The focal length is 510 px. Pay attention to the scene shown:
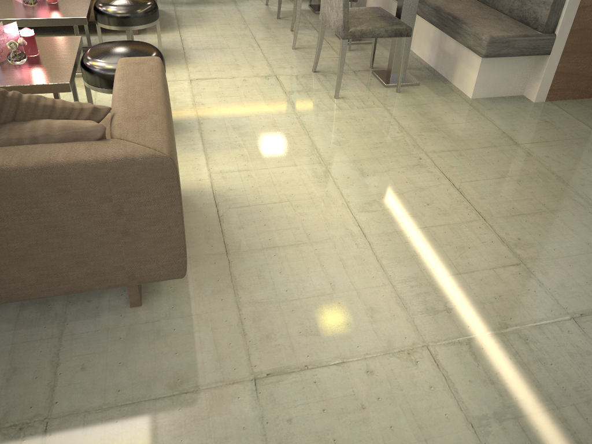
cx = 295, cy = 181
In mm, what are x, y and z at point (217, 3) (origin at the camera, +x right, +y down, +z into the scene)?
(-772, -1748, 5002)

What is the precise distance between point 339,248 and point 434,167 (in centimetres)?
86

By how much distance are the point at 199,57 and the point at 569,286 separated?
2854 mm

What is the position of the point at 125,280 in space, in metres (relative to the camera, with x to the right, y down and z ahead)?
(-0.55, 0.32, 1.66)

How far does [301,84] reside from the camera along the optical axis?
3463 mm

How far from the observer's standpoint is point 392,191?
246 cm

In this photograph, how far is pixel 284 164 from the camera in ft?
8.57

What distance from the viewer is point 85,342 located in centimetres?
166

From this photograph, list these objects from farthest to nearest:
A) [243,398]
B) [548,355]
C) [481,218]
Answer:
1. [481,218]
2. [548,355]
3. [243,398]

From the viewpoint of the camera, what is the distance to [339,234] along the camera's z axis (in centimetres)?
217

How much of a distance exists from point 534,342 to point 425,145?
1.34 meters

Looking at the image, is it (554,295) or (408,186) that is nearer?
(554,295)

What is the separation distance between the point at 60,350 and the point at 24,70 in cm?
143

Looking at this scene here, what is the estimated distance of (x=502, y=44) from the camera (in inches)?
122

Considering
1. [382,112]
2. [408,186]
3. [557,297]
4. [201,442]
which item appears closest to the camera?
[201,442]

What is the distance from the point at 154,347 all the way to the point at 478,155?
1.97 m

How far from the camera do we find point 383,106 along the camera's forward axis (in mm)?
3240

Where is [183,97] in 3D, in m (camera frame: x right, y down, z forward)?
(-0.71, -0.53, 3.21)

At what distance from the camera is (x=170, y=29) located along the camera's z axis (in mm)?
4285

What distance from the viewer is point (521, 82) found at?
3.44m

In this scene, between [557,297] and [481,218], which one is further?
[481,218]

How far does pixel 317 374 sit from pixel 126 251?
2.34ft

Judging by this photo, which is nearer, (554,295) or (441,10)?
(554,295)
